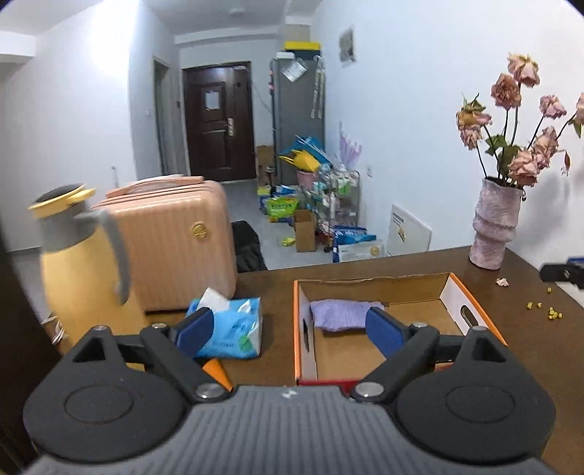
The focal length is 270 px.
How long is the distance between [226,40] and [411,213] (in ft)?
13.652

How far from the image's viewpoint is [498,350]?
67 mm

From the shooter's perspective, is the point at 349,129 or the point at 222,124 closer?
the point at 349,129

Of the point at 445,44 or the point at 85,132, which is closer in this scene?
the point at 445,44

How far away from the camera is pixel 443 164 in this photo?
1064 millimetres

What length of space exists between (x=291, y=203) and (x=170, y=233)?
241.9 centimetres

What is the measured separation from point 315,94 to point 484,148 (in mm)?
2306

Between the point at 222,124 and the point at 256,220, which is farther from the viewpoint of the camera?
the point at 222,124

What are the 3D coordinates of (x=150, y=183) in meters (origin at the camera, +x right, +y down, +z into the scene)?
(-0.275, -0.118, 0.476)

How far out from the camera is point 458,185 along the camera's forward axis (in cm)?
98.5

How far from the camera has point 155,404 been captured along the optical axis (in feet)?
0.161

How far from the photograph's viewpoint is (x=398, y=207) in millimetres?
1514

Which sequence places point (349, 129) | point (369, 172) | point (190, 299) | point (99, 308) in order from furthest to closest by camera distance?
point (349, 129) → point (369, 172) → point (190, 299) → point (99, 308)

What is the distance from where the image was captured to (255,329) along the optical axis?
420 mm

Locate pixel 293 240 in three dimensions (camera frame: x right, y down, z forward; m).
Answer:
(0.020, -0.035, 2.416)

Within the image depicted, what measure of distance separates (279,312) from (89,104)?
2770mm

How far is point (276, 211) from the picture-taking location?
9.295 ft

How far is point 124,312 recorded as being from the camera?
313 millimetres

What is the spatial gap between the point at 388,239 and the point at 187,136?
3899mm

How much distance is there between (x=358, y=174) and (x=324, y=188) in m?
0.336

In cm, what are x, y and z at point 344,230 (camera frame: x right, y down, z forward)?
(42.0, -11.3, 210.6)

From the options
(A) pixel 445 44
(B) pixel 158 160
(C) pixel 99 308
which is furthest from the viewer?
(B) pixel 158 160

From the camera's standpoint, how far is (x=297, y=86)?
102.07 inches
